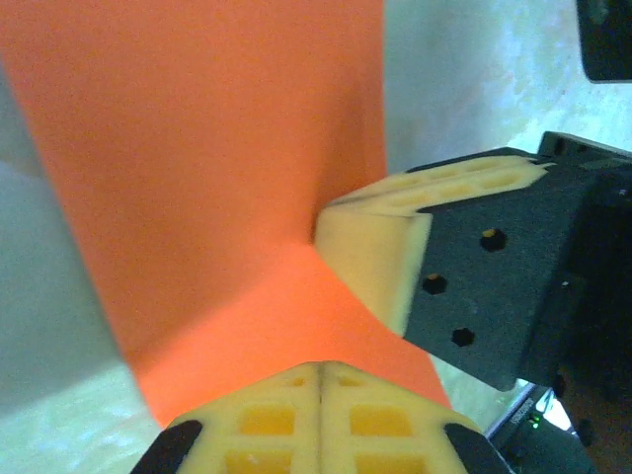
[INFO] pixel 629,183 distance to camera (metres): 0.085
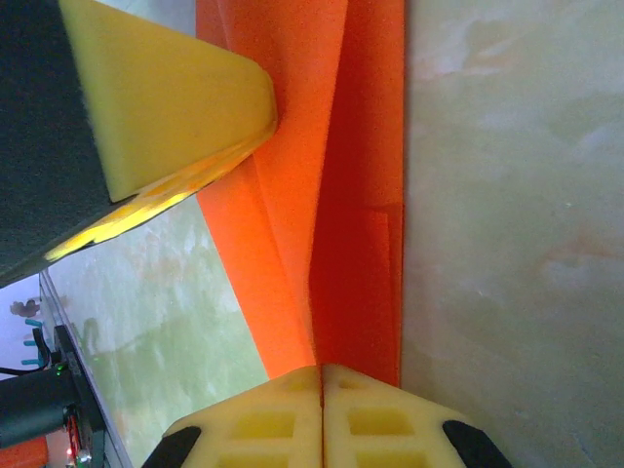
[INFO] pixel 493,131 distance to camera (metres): 0.066
